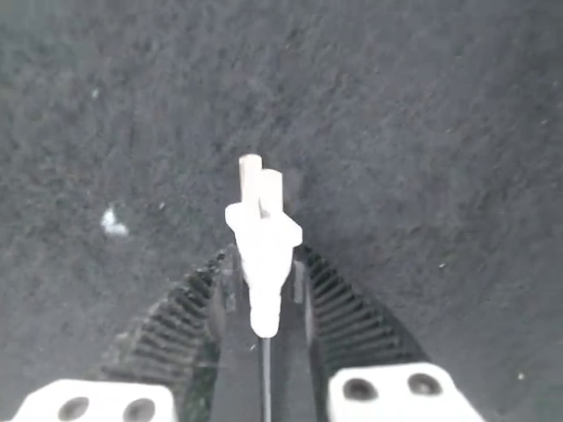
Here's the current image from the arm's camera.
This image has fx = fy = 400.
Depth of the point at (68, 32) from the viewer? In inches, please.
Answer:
3.9
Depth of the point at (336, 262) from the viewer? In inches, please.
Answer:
4.9
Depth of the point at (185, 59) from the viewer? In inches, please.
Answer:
4.0
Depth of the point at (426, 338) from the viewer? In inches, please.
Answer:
5.3
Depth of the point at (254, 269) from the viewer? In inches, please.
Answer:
4.5
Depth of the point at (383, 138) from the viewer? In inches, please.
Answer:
4.3
